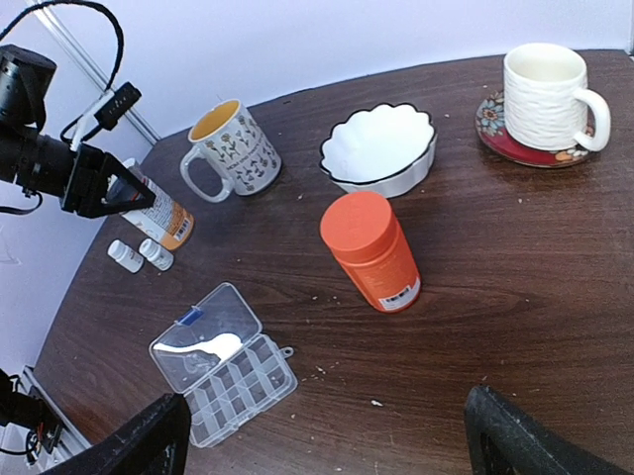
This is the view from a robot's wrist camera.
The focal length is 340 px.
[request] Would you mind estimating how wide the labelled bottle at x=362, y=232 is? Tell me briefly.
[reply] It's about 4.9cm across.
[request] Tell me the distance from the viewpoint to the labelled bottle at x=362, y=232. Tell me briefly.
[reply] Around 21.9cm.
